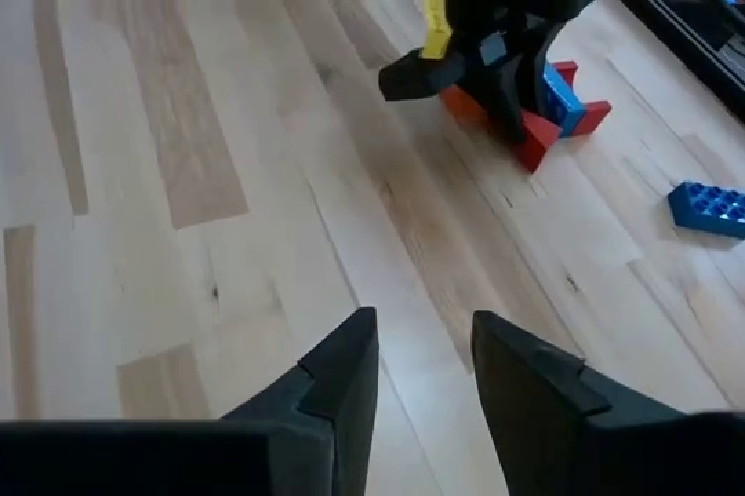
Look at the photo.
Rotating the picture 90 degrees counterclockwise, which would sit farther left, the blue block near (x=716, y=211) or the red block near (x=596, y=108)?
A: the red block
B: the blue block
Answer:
A
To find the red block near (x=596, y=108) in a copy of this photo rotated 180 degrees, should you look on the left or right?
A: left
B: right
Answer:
A
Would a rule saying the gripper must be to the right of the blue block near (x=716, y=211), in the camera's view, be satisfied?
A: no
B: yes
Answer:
A
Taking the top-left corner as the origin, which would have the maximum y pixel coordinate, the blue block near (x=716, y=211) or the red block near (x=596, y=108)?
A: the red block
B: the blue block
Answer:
B
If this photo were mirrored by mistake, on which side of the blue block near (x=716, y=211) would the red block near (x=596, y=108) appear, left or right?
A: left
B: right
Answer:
B
